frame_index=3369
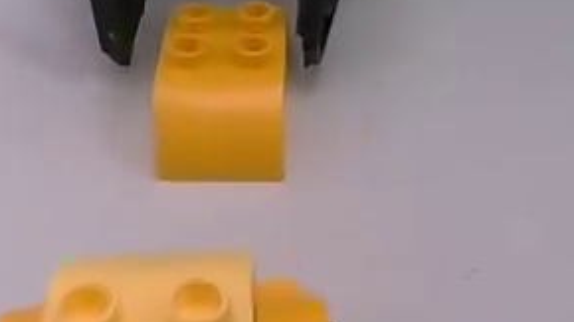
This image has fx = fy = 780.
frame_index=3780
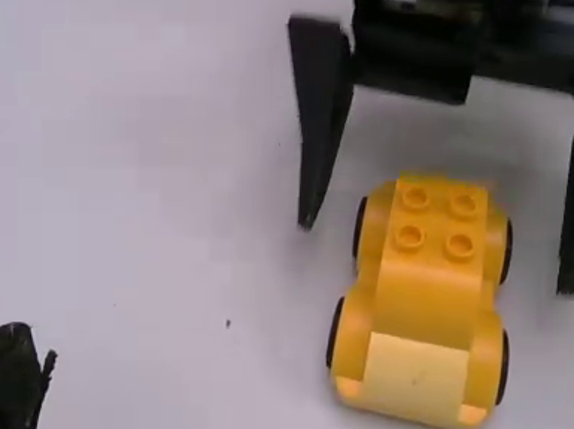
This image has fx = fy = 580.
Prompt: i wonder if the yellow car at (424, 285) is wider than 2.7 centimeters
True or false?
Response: true

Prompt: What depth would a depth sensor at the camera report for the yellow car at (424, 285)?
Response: 18.6 centimeters

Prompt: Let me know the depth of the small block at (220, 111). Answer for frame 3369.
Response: 18.4 centimeters

